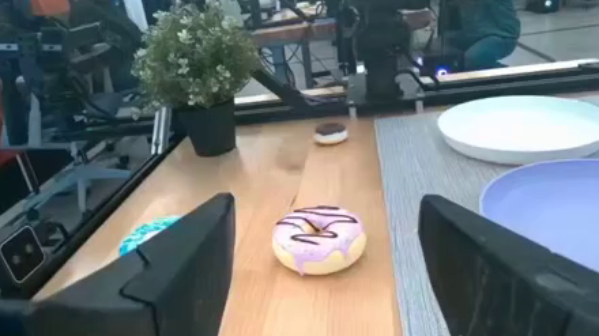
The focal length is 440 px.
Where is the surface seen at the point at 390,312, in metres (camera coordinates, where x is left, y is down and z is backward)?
(-0.066, 0.105, -0.330)

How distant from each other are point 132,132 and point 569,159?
2.327 ft

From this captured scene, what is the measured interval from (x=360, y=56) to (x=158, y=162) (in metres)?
0.361

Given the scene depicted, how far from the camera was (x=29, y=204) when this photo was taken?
8.864 feet

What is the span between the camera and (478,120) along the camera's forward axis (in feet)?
2.002

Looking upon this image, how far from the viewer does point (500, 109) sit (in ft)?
2.060

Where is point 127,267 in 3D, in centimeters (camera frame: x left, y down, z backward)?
(2.7, 1.6, -7.0)

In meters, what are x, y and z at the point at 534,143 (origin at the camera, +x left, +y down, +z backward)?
(-0.284, -0.030, -0.544)

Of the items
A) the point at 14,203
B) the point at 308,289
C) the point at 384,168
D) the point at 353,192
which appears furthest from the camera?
the point at 14,203

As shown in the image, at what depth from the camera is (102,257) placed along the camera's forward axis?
1.489 feet

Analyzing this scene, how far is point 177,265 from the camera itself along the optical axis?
0.234 feet

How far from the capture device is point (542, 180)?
44.0cm

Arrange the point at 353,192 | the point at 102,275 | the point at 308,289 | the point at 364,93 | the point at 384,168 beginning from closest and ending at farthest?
the point at 102,275 < the point at 308,289 < the point at 353,192 < the point at 384,168 < the point at 364,93

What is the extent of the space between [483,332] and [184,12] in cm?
62.2

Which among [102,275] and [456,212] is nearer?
[102,275]

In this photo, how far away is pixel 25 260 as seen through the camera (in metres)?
0.414

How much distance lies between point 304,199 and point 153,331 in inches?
17.52

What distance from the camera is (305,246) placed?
1.224 ft

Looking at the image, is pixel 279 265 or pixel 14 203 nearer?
pixel 279 265

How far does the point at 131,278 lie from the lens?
6.6 cm

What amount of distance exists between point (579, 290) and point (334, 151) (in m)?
0.555

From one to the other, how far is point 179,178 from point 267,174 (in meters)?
0.129

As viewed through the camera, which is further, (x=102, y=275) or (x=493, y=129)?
(x=493, y=129)
